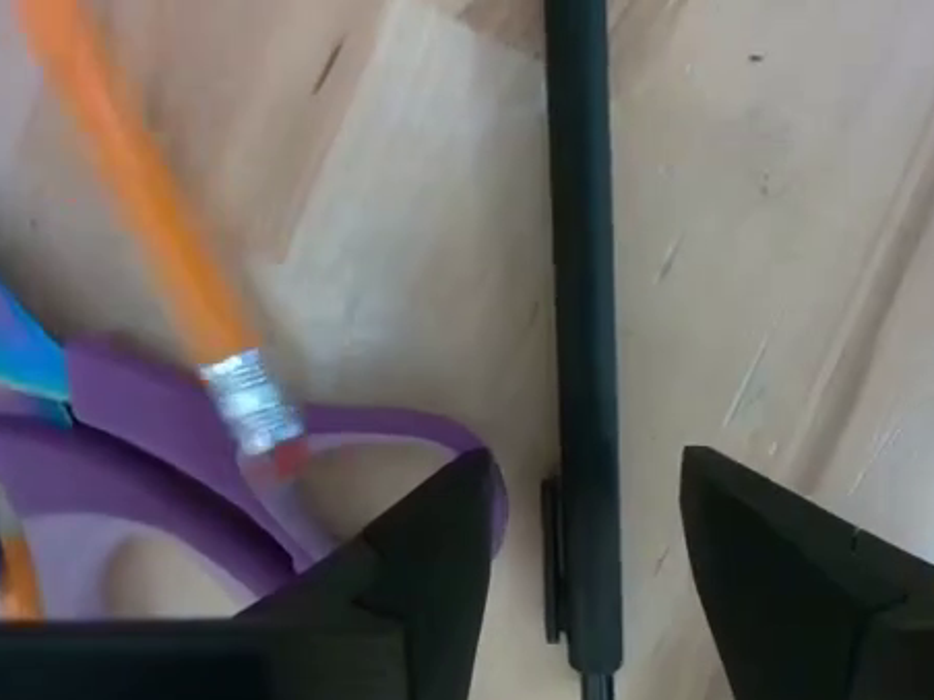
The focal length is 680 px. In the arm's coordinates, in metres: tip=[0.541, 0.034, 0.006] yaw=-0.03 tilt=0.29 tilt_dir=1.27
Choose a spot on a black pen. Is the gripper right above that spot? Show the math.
Black pen: pixel (583, 529)
Going straight down, the gripper lands at: (593, 478)
Gap right in the image ≈ -0.002 m
Gap up in the image ≈ -0.009 m
Image right, in the arm's axes = (cos(yaw), sin(yaw)) = (cos(-0.03), sin(-0.03)) = (1.000, -0.030)
Image up, in the arm's axes = (-sin(yaw), cos(yaw)) = (0.030, 1.000)
Move = gap right * image right + gap up * image up = -0.002 * (1.000, -0.030) + (-0.009) * (0.030, 1.000) = (-0.002, -0.009) m
New position = tip + move = (0.541, 0.034) + (-0.002, -0.009) = (0.539, 0.025) m
Length of the move = sqrt((-0.002)^2 + (-0.009)^2) = 0.009 m
Lined up (within 0.02 m)? 0.009 < 0.02, so yes
